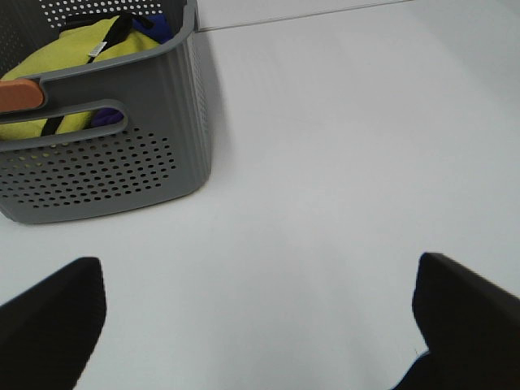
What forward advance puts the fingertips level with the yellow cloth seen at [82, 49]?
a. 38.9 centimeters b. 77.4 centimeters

a

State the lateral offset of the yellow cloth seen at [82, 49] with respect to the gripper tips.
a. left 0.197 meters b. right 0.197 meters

a

